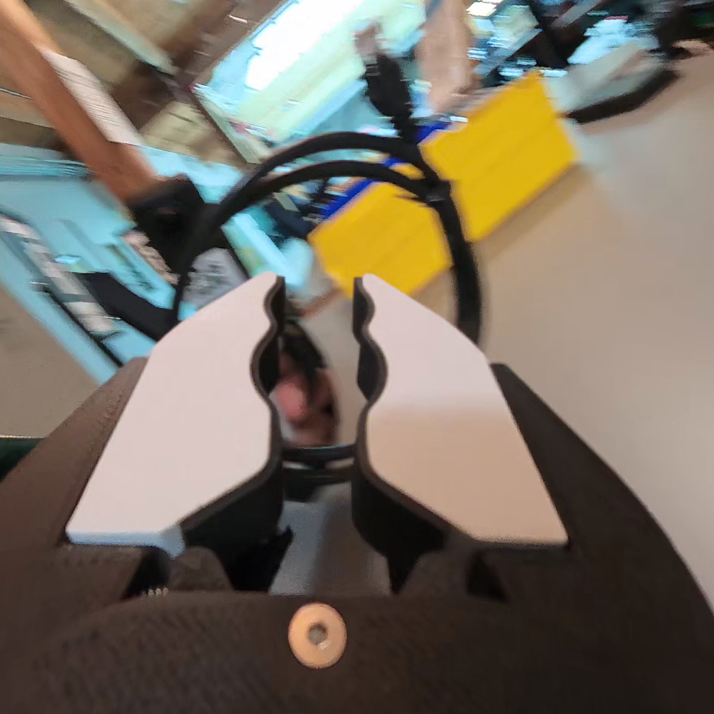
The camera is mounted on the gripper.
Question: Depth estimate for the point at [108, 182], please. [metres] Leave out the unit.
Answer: 1.733

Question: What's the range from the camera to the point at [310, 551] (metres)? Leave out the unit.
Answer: 0.282

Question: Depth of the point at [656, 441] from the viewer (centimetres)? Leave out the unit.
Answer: 19.6

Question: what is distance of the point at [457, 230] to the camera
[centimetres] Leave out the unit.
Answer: 17.2

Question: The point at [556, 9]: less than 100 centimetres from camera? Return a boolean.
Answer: False

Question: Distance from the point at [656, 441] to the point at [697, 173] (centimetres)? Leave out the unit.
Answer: 23.5

